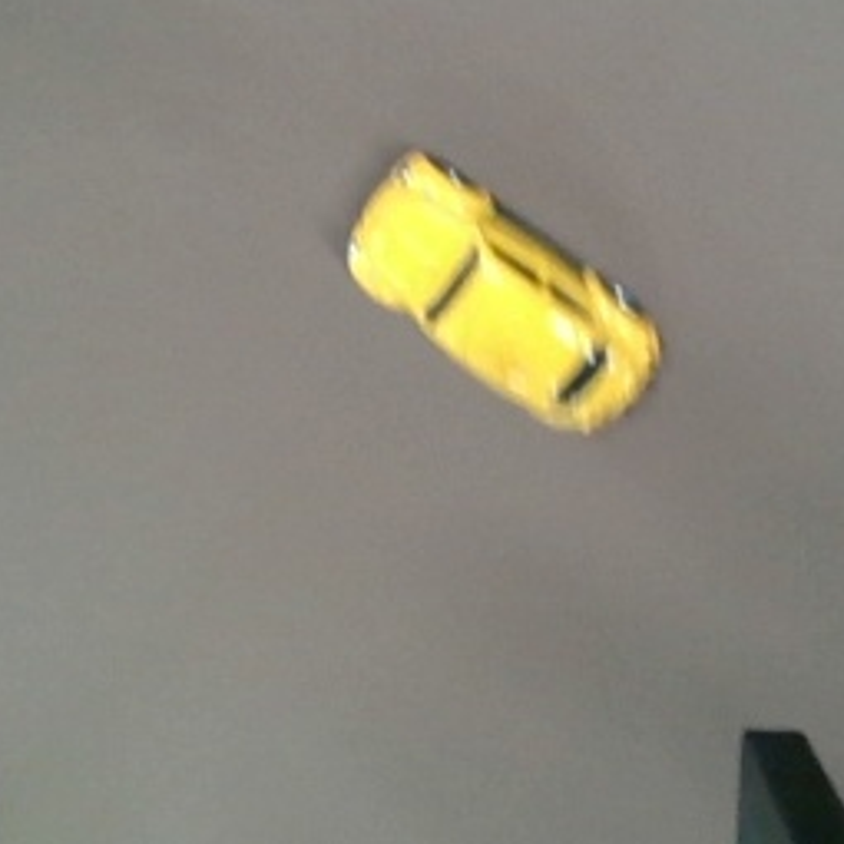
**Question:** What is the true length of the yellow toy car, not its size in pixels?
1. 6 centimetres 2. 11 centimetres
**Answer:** 2

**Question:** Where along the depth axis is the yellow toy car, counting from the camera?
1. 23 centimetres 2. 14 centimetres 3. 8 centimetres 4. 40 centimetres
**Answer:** 4

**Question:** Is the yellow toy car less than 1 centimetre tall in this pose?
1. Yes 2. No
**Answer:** 2

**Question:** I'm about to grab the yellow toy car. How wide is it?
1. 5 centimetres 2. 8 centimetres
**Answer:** 1

